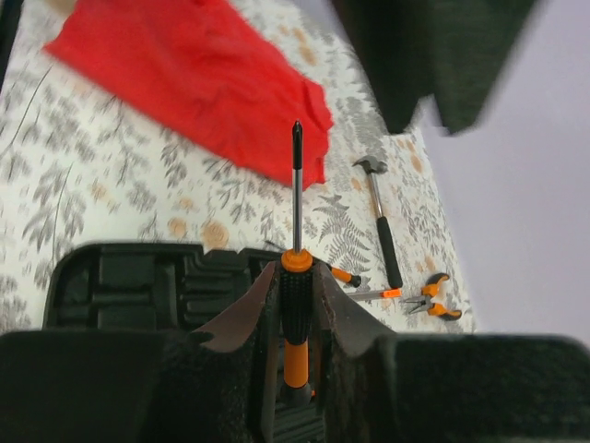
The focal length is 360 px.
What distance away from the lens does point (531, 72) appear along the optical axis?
659mm

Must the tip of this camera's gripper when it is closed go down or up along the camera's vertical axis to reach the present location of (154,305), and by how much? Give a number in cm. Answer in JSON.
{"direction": "down", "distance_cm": 4.2}

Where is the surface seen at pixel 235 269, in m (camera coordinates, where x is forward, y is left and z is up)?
(0.312, 0.054, -0.038)

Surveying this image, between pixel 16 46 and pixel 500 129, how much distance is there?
0.73m

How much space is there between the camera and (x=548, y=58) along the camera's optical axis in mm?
641

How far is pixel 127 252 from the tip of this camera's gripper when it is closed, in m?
0.16

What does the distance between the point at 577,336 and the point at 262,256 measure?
52.5cm

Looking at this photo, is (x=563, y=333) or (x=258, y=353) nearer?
(x=258, y=353)

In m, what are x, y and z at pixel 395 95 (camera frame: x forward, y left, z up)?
(0.151, -0.041, 0.055)

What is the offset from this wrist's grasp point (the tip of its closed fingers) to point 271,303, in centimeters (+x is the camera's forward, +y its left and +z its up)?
(-4.8, 0.7, -0.3)

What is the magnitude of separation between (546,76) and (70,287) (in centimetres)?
78.2

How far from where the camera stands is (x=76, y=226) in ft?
0.89

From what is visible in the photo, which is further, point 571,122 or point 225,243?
point 571,122

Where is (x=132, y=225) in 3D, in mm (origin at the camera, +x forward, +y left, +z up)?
(298, 138, 0)

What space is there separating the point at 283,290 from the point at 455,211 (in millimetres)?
677

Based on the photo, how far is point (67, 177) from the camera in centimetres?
27.8

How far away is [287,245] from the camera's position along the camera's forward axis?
40.7 centimetres

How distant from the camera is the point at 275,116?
0.42 metres

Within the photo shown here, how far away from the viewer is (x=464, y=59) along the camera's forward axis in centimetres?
10.3

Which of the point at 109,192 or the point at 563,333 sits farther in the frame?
the point at 563,333

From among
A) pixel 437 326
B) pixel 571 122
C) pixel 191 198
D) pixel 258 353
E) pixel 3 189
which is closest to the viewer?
pixel 258 353

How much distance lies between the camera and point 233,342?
0.07 metres

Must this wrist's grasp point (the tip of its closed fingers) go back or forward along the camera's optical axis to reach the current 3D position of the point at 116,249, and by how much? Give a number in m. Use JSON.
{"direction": "forward", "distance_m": 0.104}

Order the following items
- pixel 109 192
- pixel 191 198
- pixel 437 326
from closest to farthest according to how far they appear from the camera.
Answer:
pixel 109 192
pixel 191 198
pixel 437 326

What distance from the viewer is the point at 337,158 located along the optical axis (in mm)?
540

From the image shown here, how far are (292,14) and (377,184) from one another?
1.062 ft

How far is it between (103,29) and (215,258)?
0.723 feet
